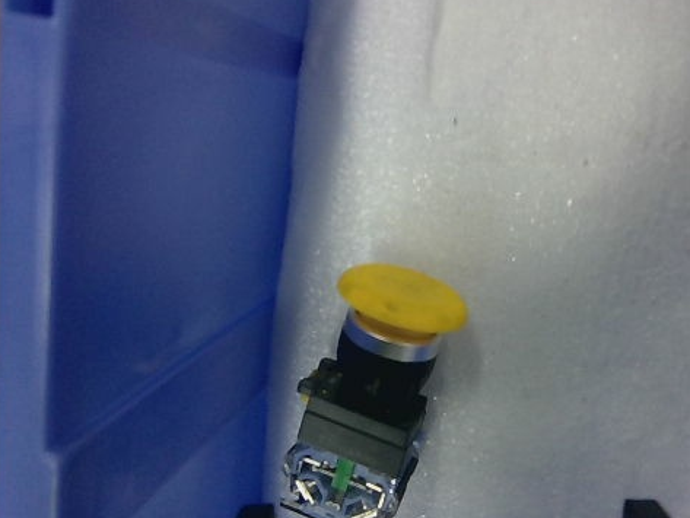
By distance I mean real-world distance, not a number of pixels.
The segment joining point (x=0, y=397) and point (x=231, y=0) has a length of 4 in.
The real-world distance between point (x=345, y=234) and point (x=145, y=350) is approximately 3 in.
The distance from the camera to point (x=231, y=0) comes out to 6 in.
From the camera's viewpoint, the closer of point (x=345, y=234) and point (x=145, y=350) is point (x=145, y=350).
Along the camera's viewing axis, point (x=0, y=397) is 5 in out.
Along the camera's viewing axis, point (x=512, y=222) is 8 in out.
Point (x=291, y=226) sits 9 in from the camera.
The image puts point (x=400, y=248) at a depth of 8 in.
